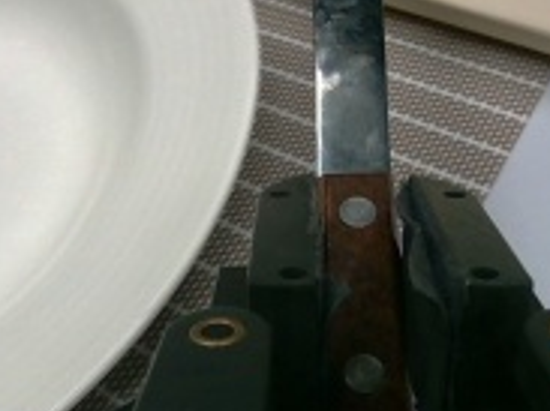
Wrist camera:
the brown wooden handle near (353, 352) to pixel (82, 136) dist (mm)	119
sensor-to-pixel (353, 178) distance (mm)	107
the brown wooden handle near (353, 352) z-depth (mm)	91
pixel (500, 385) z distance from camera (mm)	78
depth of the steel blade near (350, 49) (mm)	123
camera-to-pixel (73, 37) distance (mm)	198
